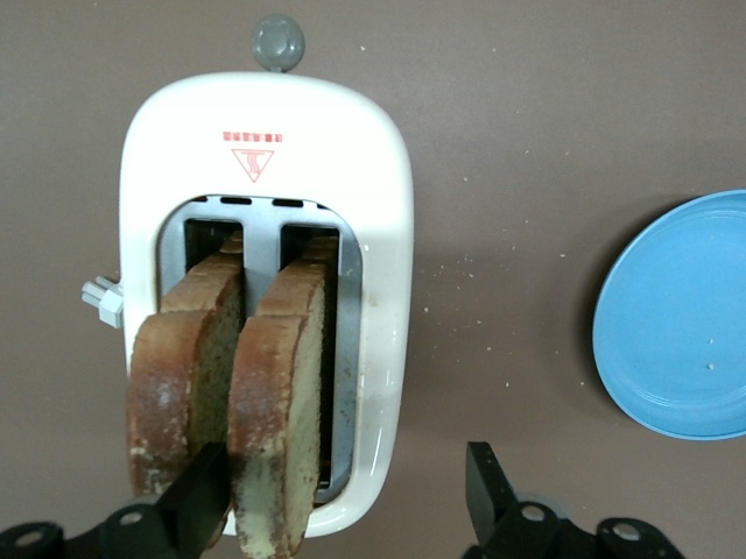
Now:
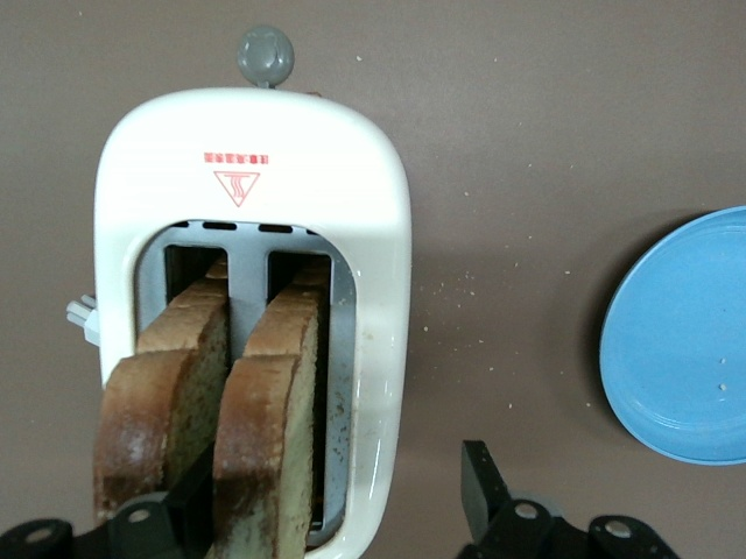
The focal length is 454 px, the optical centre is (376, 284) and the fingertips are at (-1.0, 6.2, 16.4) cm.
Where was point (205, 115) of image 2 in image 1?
[224, 97]
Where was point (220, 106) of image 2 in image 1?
[238, 88]
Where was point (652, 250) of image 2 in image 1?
[643, 233]
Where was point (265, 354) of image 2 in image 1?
[274, 314]
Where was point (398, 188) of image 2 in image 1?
[401, 164]
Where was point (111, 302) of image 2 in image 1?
[135, 271]
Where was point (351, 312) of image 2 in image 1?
[357, 282]
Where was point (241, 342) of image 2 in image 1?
[254, 308]
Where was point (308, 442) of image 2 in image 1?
[315, 404]
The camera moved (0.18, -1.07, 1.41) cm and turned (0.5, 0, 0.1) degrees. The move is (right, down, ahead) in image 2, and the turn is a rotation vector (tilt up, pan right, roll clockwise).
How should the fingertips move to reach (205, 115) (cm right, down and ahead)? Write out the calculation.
Match in image 1: (224, 97)
Lens distortion: small
Corrected for the turn = (224, 97) rotated by (-0.5, 0, -0.1) degrees = (224, 102)
Shift in x = 224 - 205 = 19 px
Pixels from centre = 224 - 376 = -152 px
Depth = (focal length * move right - pixels from centre * move ahead) / shift = (454 * 0.18 - (-152) * 1.41) / 19 = (81.72 - (-214.32)) / 19 = 296.04 / 19 = 15.6 cm
Right of the camera = (x - centre x) * depth / focal length = (205 - 376) * 15.6 / 454 = -5.9 cm
Down from the camera = (y - centre y) * depth / focal length = (115 - 284) * 15.6 / 454 = -5.8 cm
Offset = (right, down, depth) - fingertips = (-5.9, -5.8, 15.6) - (-1.0, 6.2, 16.4) = (-4.9, -12.0, -0.8) cm
Between the fingers? no
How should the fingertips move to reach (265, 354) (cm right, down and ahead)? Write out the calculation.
Match in image 1: (274, 314)
Lens distortion: small
Corrected for the turn = (274, 314) rotated by (-0.5, 0, -0.1) degrees = (274, 318)
Shift in y = 318 - 354 = -36 px
Pixels from centre = 318 - 284 = 34 px
Depth = (focal length * move down - pixels from centre * move ahead) / shift = (454 * (-1.07) - 34 * 1.41) / (-36) = (-485.78 - 47.94) / (-36) = -533.72 / (-36) = 14.8 cm
Right of the camera = (x - centre x) * depth / focal length = (265 - 376) * 14.8 / 454 = -3.6 cm
Down from the camera = (y - centre y) * depth / focal length = (354 - 284) * 14.8 / 454 = 2.3 cm
Offset = (right, down, depth) - fingertips = (-3.6, 2.3, 14.8) - (-1.0, 6.2, 16.4) = (-2.6, -3.9, -1.6) cm
Between the fingers? no
